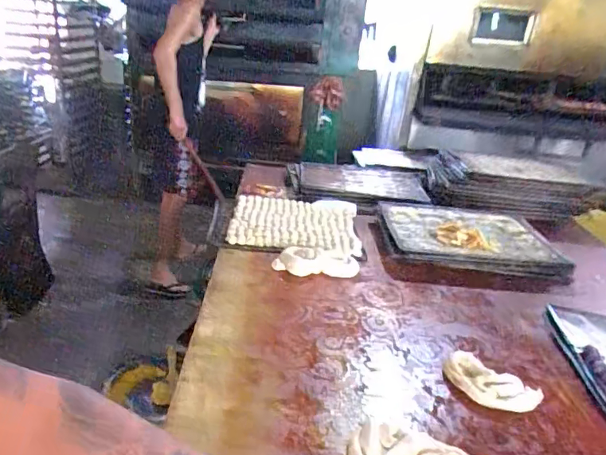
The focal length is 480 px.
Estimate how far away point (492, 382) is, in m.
0.857
